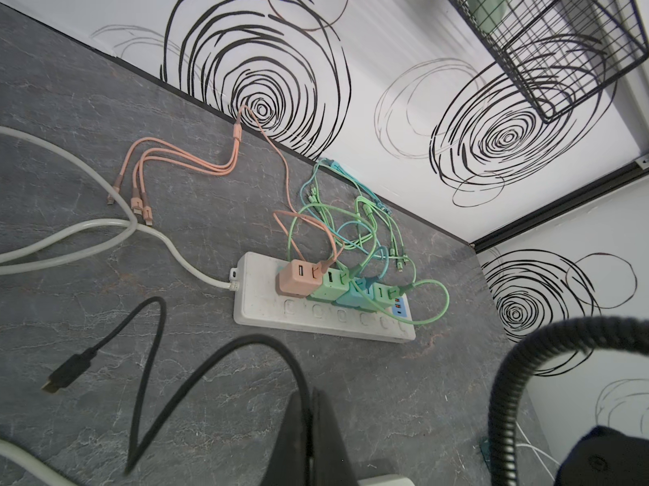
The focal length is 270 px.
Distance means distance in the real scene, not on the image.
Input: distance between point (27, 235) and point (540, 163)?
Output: I'd say 88.8 centimetres.
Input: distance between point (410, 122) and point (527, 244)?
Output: I'd say 53.7 centimetres.
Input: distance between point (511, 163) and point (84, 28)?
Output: I'd say 82.6 centimetres.
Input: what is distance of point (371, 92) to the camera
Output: Depth: 49.7 centimetres.
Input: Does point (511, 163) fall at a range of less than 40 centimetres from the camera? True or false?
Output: false
